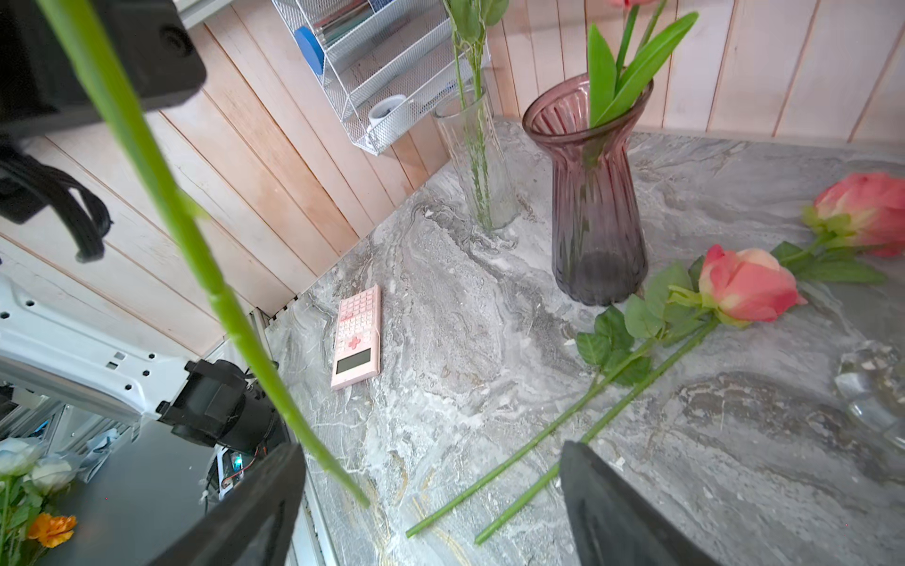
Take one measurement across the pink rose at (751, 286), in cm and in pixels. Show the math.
Real span ≈ 6.3 cm
Edges: (748, 322), (755, 248)
Span in pixels = √((755 - 748)² + (322 - 248)²) = 74 px
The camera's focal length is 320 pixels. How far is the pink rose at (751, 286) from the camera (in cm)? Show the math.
Distance = focal length · real span / span in pixels = 320 · 6.3 / 74 = 27.2 cm
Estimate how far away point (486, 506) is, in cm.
30.9
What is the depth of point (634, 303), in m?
0.345
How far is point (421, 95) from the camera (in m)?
0.628
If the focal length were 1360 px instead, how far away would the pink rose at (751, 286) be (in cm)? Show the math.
Distance = focal length · real span / span in pixels = 1360 · 6.3 / 74 = 115.8 cm
